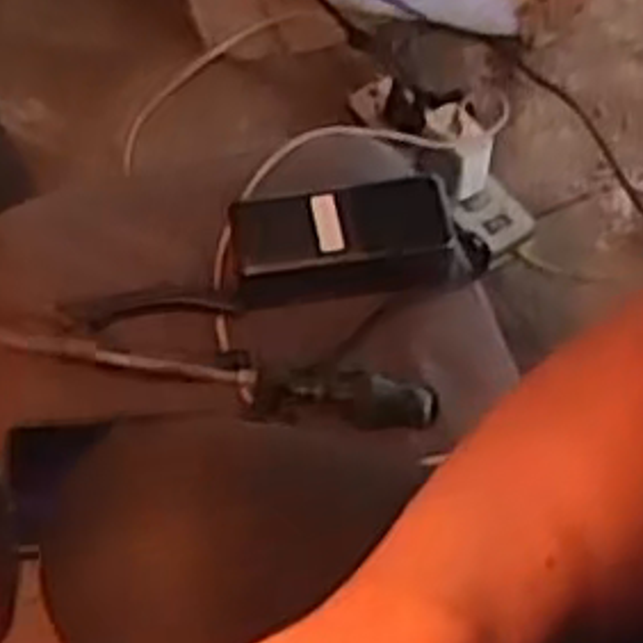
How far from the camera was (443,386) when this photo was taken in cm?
79.3

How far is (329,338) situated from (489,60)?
1.574ft

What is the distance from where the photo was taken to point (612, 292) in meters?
1.114

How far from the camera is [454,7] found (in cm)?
121.1

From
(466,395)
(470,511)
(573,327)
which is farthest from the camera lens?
(573,327)

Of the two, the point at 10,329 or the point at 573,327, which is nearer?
the point at 10,329

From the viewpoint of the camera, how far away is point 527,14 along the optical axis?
1217 mm

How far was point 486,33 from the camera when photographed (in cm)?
123.6

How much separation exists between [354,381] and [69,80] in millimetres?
513

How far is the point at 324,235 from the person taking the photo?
0.803 m

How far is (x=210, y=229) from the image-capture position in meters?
0.862

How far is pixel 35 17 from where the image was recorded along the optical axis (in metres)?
1.175

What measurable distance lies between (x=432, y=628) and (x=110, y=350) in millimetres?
441

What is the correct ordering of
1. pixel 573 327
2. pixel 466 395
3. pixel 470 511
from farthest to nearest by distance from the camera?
pixel 573 327, pixel 466 395, pixel 470 511

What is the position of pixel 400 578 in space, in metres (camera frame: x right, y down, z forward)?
(0.022, 0.074, 0.407)

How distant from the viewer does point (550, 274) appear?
1.111m

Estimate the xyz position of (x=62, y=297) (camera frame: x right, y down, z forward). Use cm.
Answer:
(-15.7, -1.4, 82.3)

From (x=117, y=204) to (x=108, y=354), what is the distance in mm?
115

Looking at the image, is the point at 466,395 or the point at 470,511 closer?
the point at 470,511

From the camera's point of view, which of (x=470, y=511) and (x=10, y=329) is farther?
(x=10, y=329)

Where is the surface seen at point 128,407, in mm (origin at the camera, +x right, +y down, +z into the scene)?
(-112, 49, 793)

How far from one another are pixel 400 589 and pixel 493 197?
73.5 centimetres

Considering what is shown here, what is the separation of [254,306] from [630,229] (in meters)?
0.438
